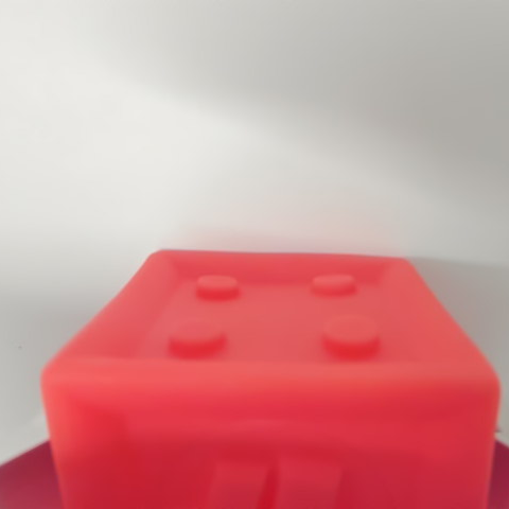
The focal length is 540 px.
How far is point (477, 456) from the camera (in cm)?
6.7
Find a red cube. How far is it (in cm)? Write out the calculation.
Pixel: (249, 381)
Edge pixels: (42, 380), (496, 380)
Size in pixels = 496 − 42 = 454 px
True size ≈ 5.4 cm
Distance from the camera = focal length × true size / size in pixels = 540 × 5.4 / 454 = 6.4 cm
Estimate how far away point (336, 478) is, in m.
0.067
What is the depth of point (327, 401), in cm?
6.4
